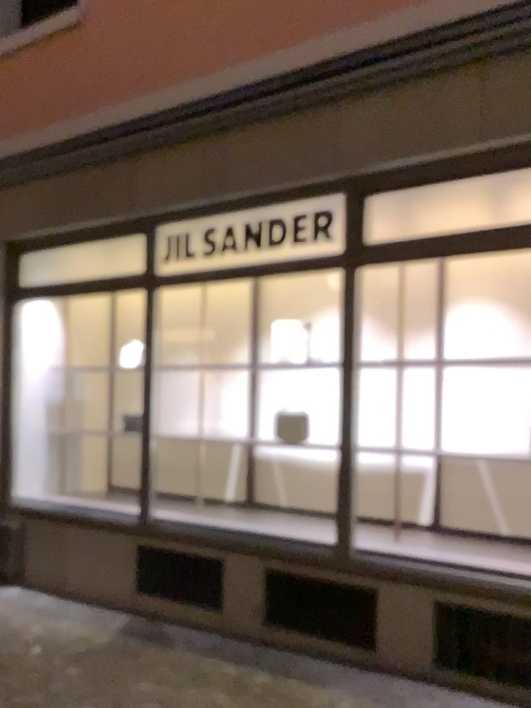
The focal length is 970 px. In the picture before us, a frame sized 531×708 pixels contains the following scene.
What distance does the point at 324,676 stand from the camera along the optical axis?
4495 mm

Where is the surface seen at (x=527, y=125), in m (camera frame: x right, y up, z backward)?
(1.11, 0.97, -4.27)

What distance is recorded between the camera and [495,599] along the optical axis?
14.4 ft

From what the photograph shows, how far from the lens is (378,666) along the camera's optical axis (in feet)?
15.3

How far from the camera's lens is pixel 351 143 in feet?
16.1

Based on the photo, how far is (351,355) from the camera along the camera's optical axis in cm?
502

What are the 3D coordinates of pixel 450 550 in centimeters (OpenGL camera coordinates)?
(93, -99, -494)

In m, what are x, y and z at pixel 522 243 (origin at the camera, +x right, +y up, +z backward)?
(1.15, 0.50, -4.47)

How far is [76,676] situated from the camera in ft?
14.5

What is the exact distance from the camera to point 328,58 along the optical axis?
487cm

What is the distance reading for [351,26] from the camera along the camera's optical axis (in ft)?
16.0

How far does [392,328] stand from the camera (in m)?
5.02
